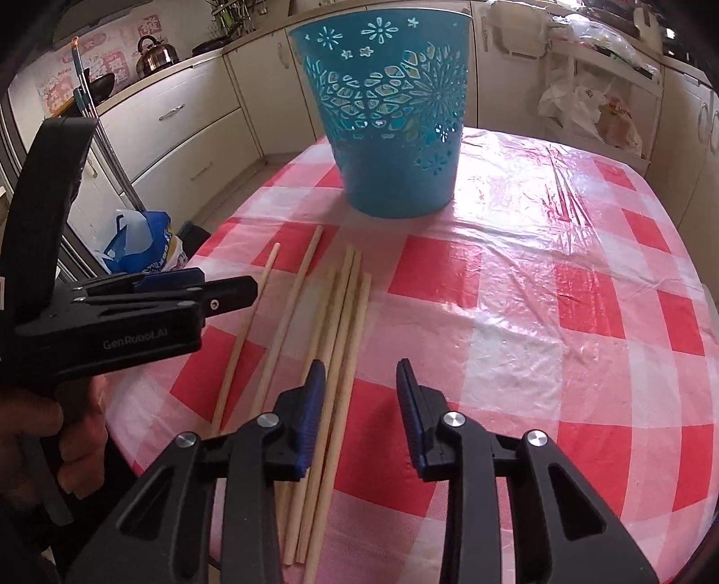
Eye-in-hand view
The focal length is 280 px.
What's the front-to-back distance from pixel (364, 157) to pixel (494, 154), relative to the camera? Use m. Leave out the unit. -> 0.090
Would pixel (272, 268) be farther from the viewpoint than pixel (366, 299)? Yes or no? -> yes
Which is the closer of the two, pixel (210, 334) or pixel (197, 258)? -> pixel (210, 334)
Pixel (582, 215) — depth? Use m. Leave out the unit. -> 0.184
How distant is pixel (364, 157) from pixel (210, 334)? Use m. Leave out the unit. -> 0.160
